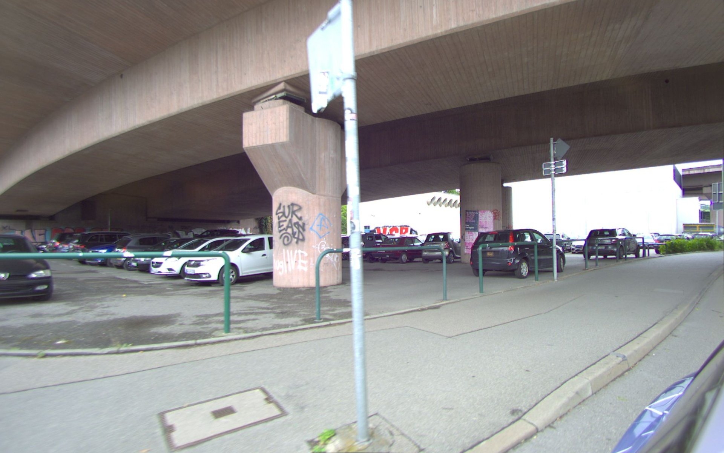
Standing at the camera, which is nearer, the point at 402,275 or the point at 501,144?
the point at 402,275

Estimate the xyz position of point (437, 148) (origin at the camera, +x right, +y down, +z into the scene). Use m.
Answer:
(4.00, -3.50, 18.61)

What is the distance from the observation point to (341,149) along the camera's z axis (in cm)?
1101

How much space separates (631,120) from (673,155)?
7.29m

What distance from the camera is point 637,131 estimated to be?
15.8 meters

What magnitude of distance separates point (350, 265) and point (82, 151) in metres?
12.1

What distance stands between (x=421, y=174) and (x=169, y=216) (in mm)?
31269

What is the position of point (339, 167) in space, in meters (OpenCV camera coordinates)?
(-0.50, -1.52, 10.80)

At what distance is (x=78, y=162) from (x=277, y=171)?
11539 mm

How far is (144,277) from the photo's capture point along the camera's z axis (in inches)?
539

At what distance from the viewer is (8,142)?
19551mm

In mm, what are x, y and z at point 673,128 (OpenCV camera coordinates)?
(13176, -3736, 15594)

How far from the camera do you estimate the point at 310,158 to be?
390 inches

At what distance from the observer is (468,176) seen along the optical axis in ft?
59.2

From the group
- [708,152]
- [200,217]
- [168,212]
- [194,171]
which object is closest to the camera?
[708,152]

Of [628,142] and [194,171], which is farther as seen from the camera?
[194,171]

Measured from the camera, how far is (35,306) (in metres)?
6.98

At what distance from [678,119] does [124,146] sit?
21.7 meters

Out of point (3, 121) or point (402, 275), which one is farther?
point (3, 121)

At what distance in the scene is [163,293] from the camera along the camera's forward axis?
8.99 meters

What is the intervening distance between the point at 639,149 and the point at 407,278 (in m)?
15.3

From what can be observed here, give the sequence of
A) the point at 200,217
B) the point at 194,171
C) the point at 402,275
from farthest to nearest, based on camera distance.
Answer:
1. the point at 200,217
2. the point at 194,171
3. the point at 402,275

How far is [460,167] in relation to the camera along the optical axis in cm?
1863
